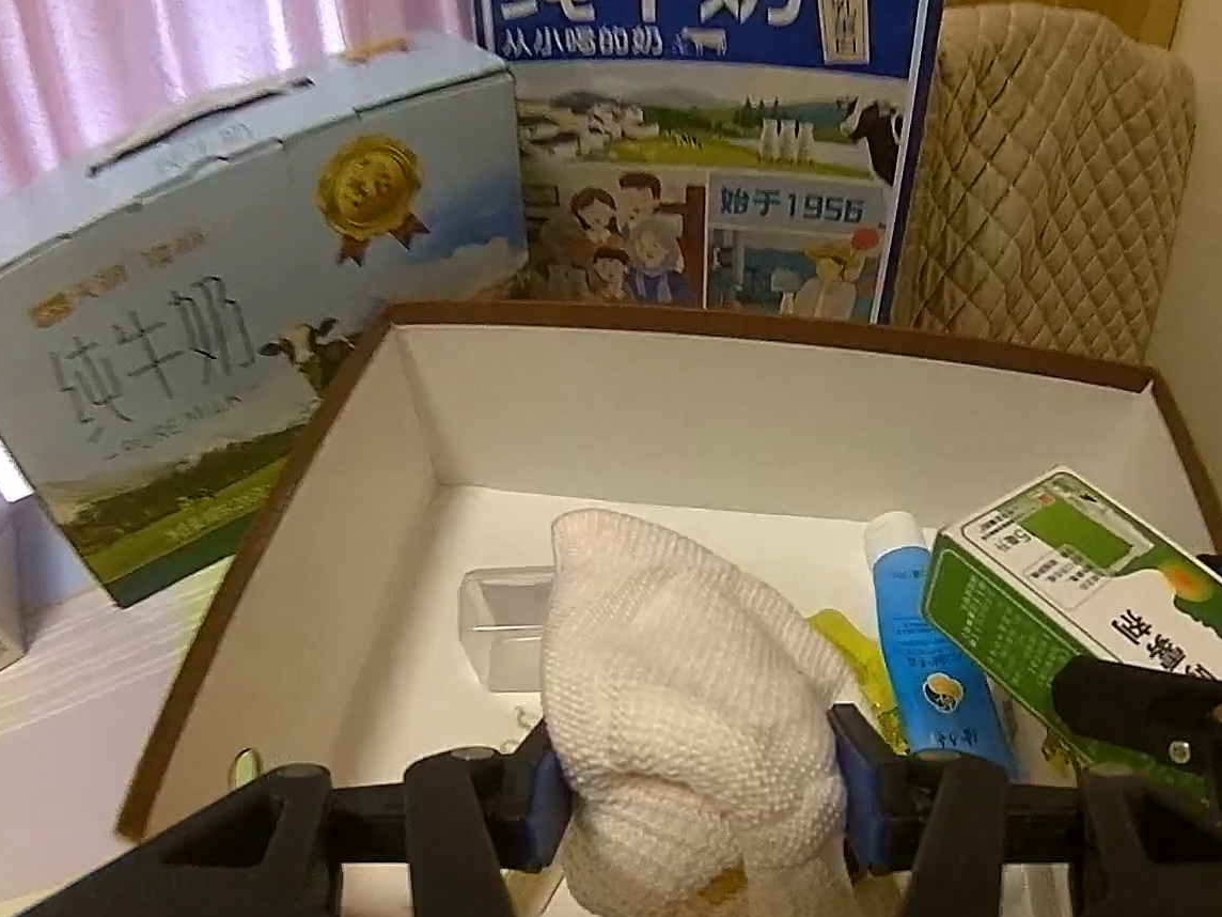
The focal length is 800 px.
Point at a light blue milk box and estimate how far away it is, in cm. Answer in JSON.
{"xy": [230, 297], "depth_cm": 28.4}
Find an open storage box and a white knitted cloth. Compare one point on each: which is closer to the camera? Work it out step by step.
Open storage box: at (786, 400), depth ≈ 34.0 cm
White knitted cloth: at (689, 690), depth ≈ 12.5 cm
Comparison: 12.5 < 34.0
Answer: white knitted cloth
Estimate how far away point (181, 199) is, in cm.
24.3
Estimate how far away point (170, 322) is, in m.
0.272
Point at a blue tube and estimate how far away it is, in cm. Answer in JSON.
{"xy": [929, 661], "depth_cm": 32.2}
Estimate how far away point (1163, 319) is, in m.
0.766
